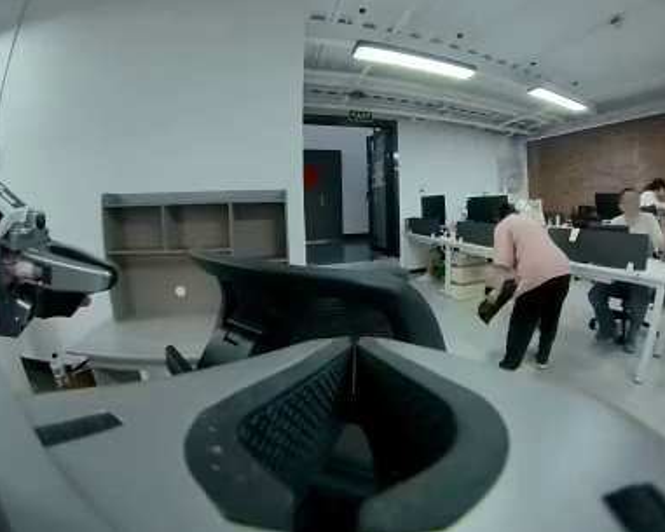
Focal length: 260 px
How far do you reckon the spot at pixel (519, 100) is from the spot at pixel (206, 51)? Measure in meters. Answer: 4.56
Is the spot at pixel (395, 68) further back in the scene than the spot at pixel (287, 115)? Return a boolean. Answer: true
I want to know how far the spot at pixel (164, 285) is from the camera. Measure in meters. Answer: 1.29
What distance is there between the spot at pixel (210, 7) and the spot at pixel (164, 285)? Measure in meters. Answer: 1.60
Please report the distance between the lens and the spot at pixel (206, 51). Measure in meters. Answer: 1.08
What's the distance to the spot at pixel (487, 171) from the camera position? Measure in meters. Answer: 4.52
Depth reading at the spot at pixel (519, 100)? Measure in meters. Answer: 3.14
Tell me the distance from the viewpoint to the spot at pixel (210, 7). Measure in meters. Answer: 1.01
